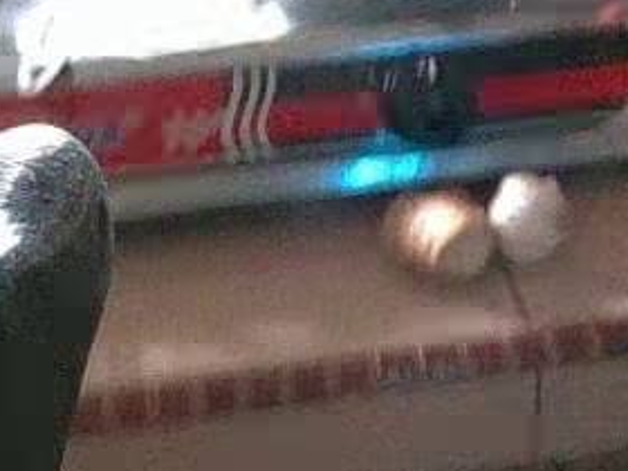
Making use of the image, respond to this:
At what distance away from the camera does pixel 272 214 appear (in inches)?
19.55

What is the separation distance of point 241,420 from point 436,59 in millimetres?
198

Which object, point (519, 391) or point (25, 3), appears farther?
point (25, 3)

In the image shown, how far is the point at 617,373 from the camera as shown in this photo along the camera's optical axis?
0.397 meters

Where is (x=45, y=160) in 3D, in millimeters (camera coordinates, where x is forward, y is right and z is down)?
(93, -27, -8)

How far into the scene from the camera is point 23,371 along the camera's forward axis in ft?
0.253

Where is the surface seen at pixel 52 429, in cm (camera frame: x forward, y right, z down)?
(8.6, -2.4, 1.8)

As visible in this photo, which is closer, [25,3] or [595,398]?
[595,398]

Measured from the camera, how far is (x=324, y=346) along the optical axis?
0.402m

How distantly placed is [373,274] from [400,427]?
7.5 cm

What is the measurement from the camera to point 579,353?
39.3 centimetres

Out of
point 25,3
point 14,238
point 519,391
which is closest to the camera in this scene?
point 14,238

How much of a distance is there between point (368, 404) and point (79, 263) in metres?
0.316

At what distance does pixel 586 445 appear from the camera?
0.422 meters

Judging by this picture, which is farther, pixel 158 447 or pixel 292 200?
pixel 292 200

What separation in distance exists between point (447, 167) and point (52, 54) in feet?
0.679

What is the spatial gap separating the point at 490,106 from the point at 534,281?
9.5 cm

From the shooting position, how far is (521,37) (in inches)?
17.69

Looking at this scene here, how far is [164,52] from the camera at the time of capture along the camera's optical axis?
0.450m

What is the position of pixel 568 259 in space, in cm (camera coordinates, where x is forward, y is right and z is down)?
(43.2, 12.2, 1.1)

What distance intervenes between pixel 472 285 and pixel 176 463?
15.4 centimetres

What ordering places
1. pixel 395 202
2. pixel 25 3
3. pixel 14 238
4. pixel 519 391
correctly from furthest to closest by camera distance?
pixel 25 3, pixel 395 202, pixel 519 391, pixel 14 238

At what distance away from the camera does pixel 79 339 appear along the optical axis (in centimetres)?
9.2
